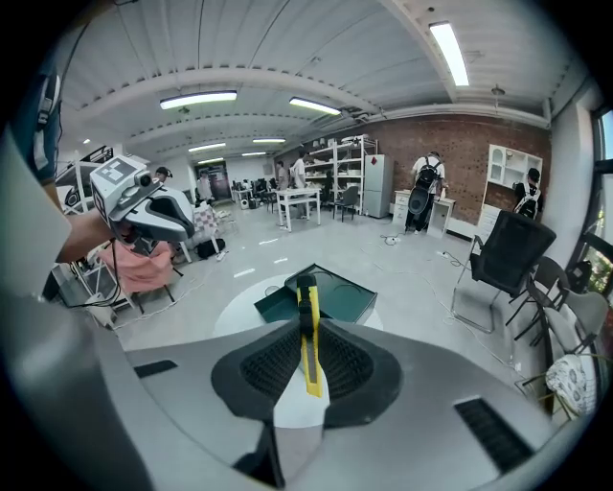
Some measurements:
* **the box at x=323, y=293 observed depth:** 16.7 inches
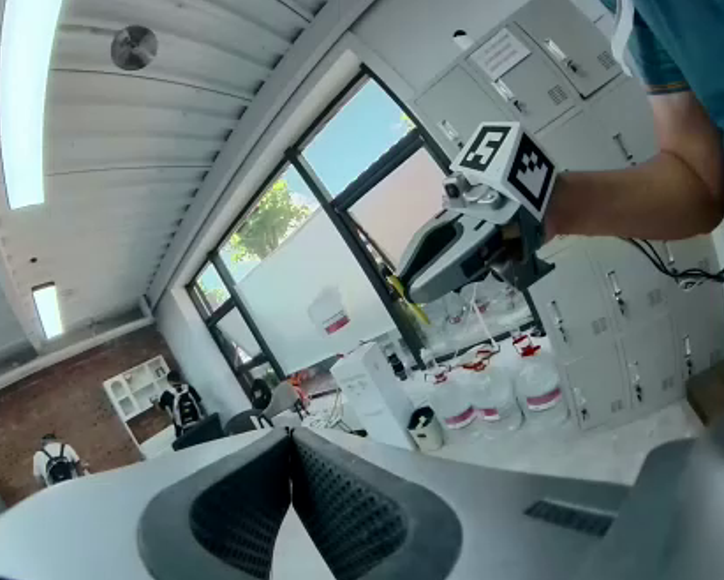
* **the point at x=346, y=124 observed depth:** 94.2 inches
